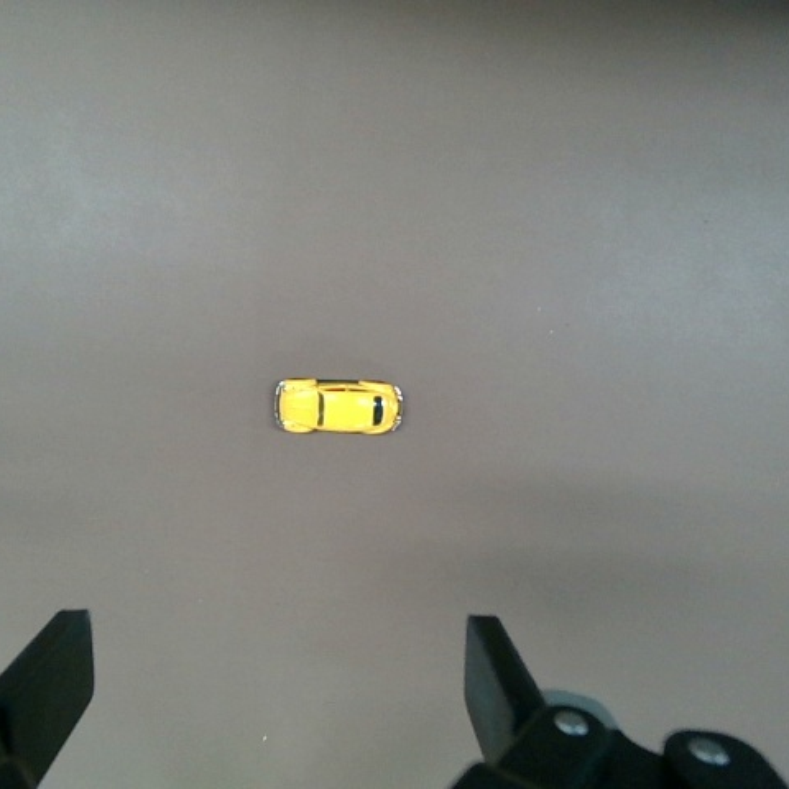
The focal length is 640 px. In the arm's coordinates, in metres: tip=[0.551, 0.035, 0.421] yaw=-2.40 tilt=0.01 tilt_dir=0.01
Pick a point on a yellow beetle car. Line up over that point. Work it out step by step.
Yellow beetle car: pixel (309, 403)
Spot straight below the gripper: (314, 418)
Gap right in the picture ≈ -0.003 m
Gap up in the picture ≈ 0.013 m
Picture right, in the arm's axes = (cos(yaw), sin(yaw)) = (cos(-2.40), sin(-2.40)) = (-0.737, -0.675)
Picture up, in the arm's axes = (-sin(yaw), cos(yaw)) = (0.675, -0.737)
Move = gap right · picture right + gap up · picture up = -0.003 · (-0.737, -0.675) + 0.013 · (0.675, -0.737) = (0.011, -0.008) m
Target = tip + move = (0.551, 0.035) + (0.011, -0.008) = (0.562, 0.027) m
Length of the move = √(0.011² + (-0.008)²) = 0.014 m
Lined up already (within 0.02 m)? 0.014 < 0.02, so yes
